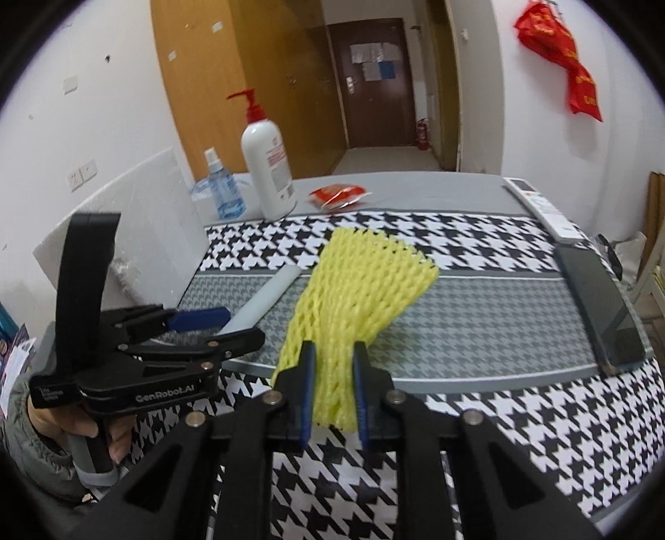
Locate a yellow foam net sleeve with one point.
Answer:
[358,291]

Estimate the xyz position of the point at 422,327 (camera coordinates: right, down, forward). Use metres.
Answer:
(0.071, 0.035, 0.190)

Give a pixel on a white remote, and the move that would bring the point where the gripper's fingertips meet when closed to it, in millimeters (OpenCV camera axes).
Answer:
[540, 208], offset (291, -141, 128)

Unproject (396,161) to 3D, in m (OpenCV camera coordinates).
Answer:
(0.758, -1.448, 2.736)

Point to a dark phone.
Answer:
(599, 308)

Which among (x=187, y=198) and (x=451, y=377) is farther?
(x=187, y=198)

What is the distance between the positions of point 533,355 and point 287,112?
1931 mm

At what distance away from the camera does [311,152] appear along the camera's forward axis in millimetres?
2009

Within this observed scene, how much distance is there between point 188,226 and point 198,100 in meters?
1.42

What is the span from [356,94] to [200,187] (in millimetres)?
2757

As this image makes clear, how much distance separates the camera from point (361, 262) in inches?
5.91

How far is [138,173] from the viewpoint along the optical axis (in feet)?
0.62

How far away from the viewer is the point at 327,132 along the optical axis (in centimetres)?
246.3

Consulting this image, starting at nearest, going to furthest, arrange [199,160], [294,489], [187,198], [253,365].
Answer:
[294,489] < [253,365] < [187,198] < [199,160]

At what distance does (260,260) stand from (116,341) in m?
0.19

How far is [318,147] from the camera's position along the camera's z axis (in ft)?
7.23

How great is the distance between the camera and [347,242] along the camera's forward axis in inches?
6.31

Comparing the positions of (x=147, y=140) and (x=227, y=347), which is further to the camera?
(x=147, y=140)

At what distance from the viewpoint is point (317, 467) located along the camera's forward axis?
0.12 m

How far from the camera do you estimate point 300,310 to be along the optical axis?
145 millimetres
